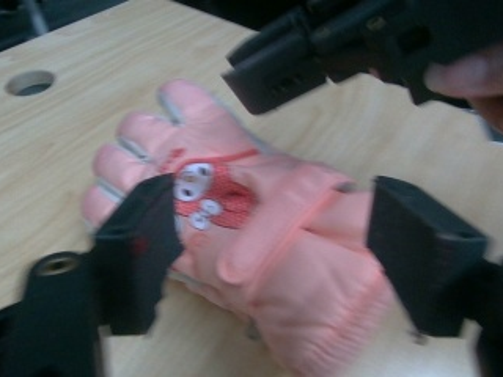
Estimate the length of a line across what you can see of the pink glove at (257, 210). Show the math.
Physical span ≈ 9.0 cm
Edges: (198, 292), (295, 158)
Span in the image = √((295 − 198)² + (292 − 158)²) = 165 px
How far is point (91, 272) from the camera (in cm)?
6.8
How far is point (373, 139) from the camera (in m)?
0.321
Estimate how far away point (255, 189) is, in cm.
16.8
